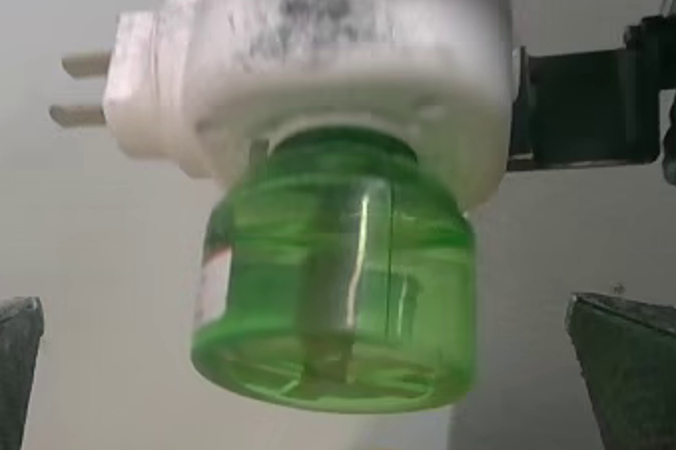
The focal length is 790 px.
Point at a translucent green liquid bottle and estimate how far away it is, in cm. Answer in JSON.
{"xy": [338, 249], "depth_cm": 10.0}
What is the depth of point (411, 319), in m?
0.10
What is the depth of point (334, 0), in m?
0.10
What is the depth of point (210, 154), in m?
0.12
